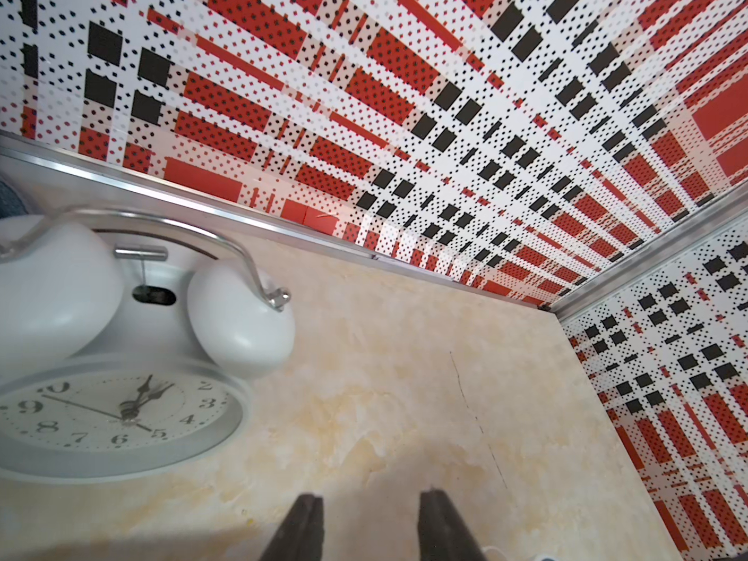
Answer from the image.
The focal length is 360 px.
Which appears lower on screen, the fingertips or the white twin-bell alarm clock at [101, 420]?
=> the fingertips
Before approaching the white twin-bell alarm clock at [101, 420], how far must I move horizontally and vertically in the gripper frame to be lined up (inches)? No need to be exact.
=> left 5, down 1
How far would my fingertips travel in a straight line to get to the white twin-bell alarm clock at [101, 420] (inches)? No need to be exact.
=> 5
